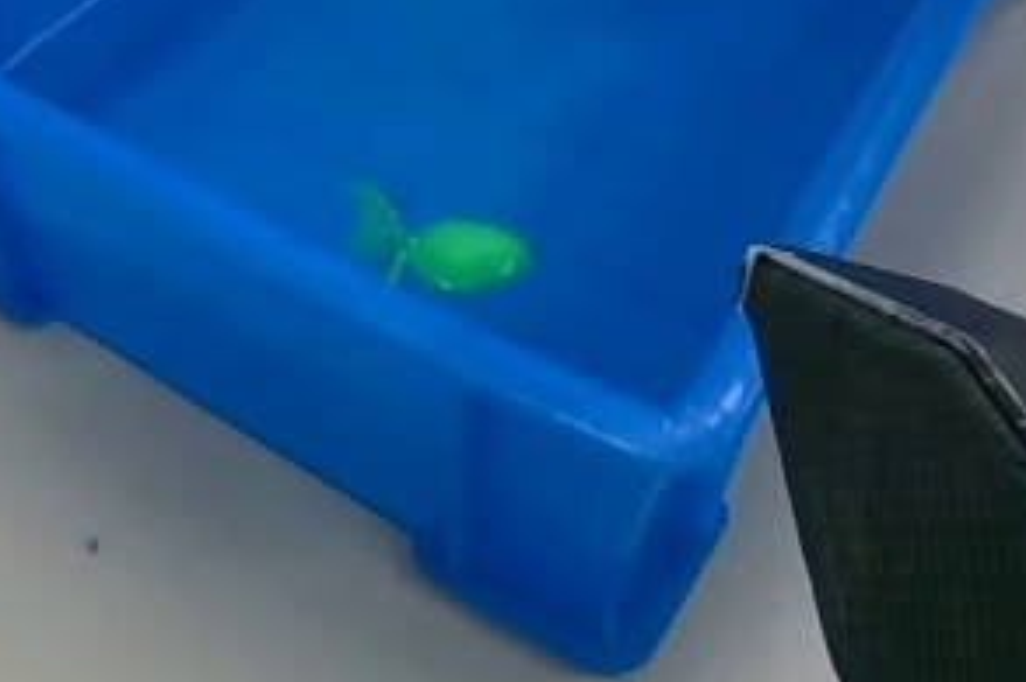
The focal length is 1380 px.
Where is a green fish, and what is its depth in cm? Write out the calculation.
Position in the image: (456, 260)
Edge pixels: (359, 226), (515, 278)
Apparent span = √((515 − 359)² + (278 − 226)²) = 164 px
True span ≈ 3.3 cm
Distance from the camera = focal length × true span / apparent span = 1380 × 3.3 / 164 = 27.8 cm
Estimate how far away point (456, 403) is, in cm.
18.8
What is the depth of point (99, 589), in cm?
23.2
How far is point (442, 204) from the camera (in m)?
0.28
